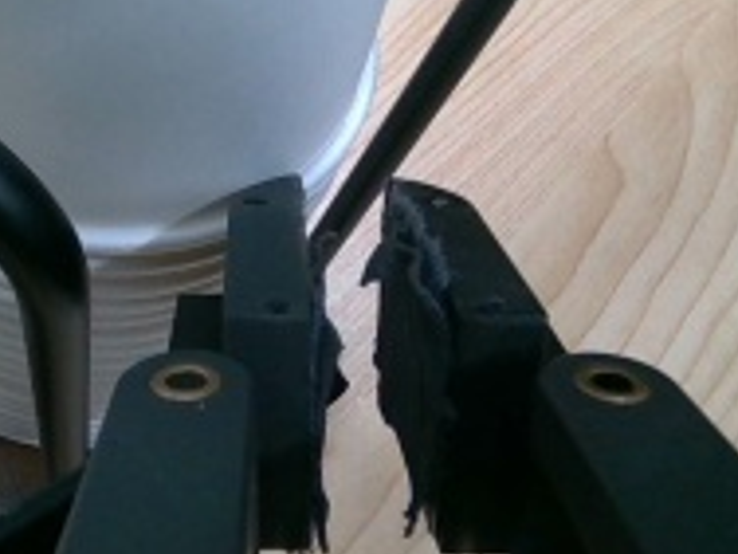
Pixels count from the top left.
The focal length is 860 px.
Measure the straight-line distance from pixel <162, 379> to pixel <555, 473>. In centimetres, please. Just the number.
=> 3.3
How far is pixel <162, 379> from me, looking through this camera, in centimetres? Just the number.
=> 7.2
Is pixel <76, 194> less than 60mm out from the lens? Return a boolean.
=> false
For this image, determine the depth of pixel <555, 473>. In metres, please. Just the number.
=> 0.070
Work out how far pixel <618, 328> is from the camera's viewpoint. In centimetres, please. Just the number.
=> 23.7
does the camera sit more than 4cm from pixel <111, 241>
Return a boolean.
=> true
